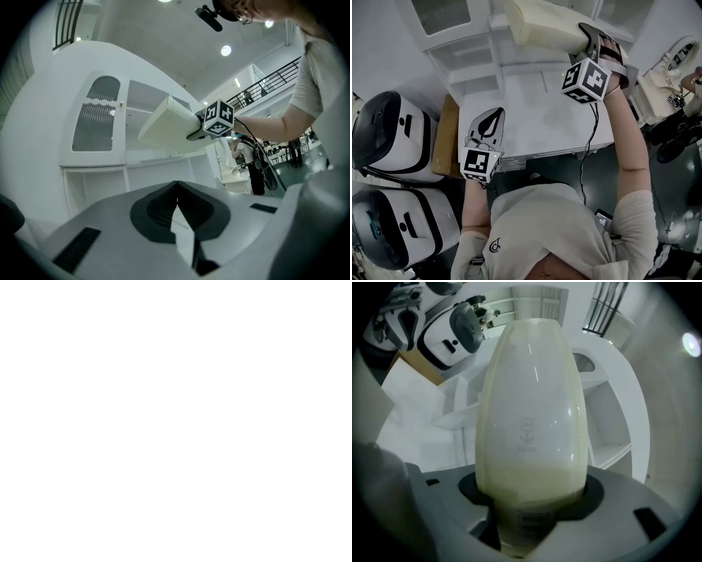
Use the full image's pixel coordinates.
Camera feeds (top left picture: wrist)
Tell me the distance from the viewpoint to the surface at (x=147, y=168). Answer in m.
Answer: It's roughly 0.58 m from the lens.
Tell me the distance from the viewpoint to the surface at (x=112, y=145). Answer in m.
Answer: It's roughly 0.30 m from the lens.
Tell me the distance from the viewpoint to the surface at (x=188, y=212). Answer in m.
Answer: It's roughly 0.08 m from the lens.
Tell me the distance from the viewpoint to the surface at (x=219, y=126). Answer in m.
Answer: It's roughly 0.22 m from the lens.
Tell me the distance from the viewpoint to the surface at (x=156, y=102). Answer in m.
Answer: It's roughly 0.79 m from the lens.
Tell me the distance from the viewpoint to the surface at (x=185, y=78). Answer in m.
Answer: It's roughly 3.95 m from the lens.
